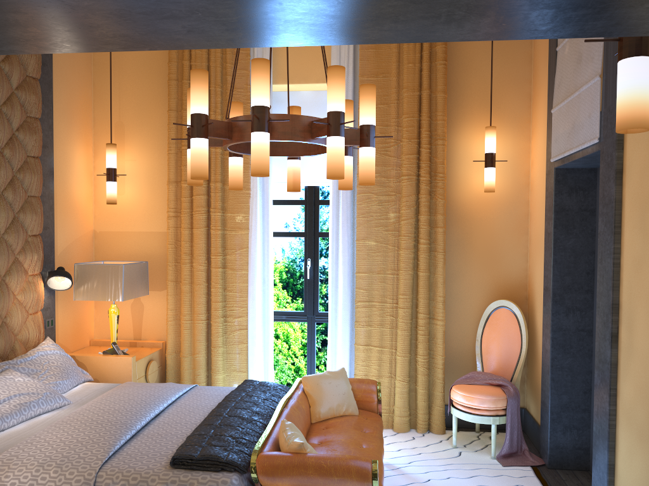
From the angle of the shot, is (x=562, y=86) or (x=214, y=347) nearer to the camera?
(x=562, y=86)

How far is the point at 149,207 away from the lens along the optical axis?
5142 millimetres

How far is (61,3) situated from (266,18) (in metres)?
0.38

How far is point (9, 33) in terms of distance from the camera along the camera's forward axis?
120 centimetres

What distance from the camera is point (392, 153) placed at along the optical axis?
15.5 ft

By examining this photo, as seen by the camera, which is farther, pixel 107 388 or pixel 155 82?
pixel 155 82

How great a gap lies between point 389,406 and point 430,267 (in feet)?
4.09

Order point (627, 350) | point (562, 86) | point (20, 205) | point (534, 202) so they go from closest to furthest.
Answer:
1. point (627, 350)
2. point (562, 86)
3. point (20, 205)
4. point (534, 202)

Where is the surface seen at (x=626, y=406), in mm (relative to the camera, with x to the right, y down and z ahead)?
(1522, 766, 2832)

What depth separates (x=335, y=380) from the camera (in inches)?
156

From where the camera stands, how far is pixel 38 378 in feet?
12.6

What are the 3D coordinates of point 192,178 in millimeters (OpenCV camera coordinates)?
(-648, -377, 2757)

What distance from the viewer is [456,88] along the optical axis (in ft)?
15.8

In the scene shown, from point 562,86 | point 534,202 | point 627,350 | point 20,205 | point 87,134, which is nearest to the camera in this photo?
point 627,350

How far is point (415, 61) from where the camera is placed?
4.63 metres

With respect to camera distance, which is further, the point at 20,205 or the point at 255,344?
the point at 255,344

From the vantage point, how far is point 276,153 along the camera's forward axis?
11.0ft

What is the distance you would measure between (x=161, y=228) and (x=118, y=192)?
1.71 ft

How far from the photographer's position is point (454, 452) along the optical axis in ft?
14.2

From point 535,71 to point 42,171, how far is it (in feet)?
13.2

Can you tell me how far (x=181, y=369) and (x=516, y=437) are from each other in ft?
9.25

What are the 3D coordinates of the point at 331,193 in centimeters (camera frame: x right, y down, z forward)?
(6, -53, 486)

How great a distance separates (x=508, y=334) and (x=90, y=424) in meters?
3.16
